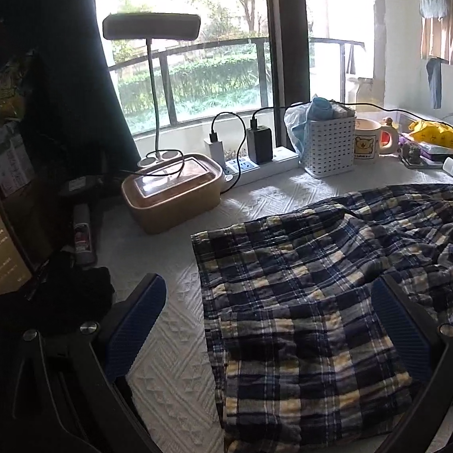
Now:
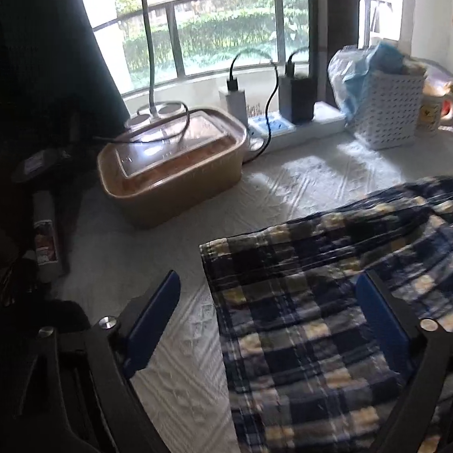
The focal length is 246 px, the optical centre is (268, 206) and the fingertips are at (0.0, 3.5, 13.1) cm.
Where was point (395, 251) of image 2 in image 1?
[317, 237]
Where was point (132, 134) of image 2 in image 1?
[145, 171]
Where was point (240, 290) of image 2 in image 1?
[215, 262]
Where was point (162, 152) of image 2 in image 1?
[167, 183]
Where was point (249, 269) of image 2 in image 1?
[220, 249]
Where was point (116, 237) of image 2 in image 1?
[135, 237]
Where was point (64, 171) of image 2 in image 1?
[99, 191]
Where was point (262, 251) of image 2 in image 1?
[228, 238]
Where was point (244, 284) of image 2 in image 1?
[217, 258]
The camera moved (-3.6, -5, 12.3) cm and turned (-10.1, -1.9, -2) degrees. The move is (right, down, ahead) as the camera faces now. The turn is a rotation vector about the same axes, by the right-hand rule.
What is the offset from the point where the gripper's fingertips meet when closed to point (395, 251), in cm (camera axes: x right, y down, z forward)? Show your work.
Same point in image 1: (317, 237)
Lens distortion: too large to triangulate
Estimated depth ≈ 18.7 cm
Right of the camera ≈ 10.8 cm
Down from the camera ≈ 3.8 cm
From the fingertips = (right, down, depth) - fingertips = (10.8, 3.8, 18.7) - (0.0, 3.5, 13.1) = (10.8, 0.3, 5.6) cm
Would the fingertips close on that exact spot? no
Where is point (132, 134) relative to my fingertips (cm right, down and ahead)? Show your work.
Same point in image 1: (145, 171)
Lens distortion: too large to triangulate
Estimated depth ≈ 24.9 cm
Right of the camera ≈ -16.0 cm
Down from the camera ≈ -8.5 cm
From the fingertips = (right, down, depth) - fingertips = (-16.0, -8.5, 24.9) - (0.0, 3.5, 13.1) = (-16.0, -12.0, 11.8) cm
Would the fingertips close on that exact spot? no
